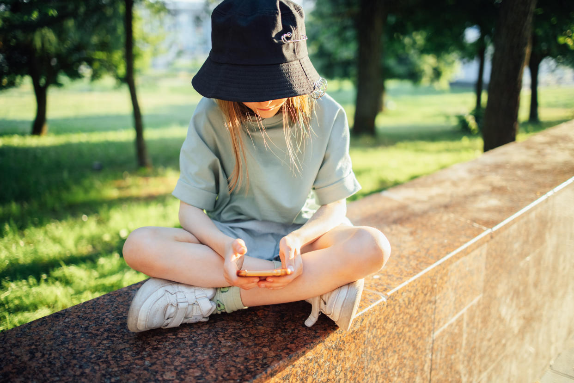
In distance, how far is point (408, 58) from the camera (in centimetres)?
1905

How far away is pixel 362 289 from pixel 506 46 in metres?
4.25

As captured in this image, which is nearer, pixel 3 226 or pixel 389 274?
pixel 389 274

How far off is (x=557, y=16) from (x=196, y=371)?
9278 millimetres

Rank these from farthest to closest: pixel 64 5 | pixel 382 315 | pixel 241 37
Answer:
pixel 64 5 > pixel 382 315 > pixel 241 37

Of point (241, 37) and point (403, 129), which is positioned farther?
point (403, 129)

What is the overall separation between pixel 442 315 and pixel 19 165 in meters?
6.92

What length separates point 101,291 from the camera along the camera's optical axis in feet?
8.84

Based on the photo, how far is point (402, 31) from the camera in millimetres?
10422

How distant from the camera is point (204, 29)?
6621 mm

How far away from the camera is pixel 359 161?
669 centimetres

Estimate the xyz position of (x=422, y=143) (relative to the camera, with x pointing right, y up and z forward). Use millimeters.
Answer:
(3005, 1070, 9016)

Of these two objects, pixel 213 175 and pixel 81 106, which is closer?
pixel 213 175

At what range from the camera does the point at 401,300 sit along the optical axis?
179 centimetres

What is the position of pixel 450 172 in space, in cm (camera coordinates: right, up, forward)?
(141, 16, 350)

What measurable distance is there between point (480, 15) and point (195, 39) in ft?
20.5

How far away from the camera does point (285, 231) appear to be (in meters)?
1.95

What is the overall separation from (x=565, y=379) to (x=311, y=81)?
111 inches

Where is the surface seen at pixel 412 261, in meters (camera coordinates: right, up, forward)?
(0.62, -0.35, 2.02)

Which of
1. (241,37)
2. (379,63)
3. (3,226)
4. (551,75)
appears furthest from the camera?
(551,75)

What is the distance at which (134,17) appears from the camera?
763cm

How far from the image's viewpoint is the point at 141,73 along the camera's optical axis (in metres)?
16.3

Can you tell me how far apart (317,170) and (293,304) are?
614mm
